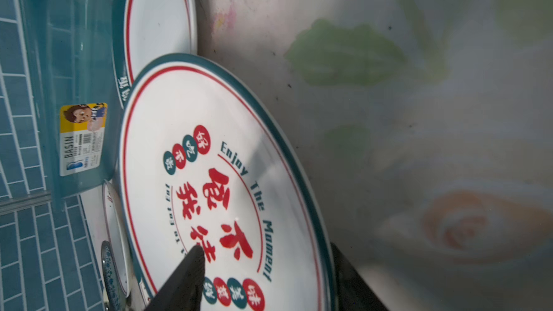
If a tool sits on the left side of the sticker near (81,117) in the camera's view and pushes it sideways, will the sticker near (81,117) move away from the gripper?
No
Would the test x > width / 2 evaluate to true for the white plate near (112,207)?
No
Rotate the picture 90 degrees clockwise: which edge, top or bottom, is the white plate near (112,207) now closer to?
Top
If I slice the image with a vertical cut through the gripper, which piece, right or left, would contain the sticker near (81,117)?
Left
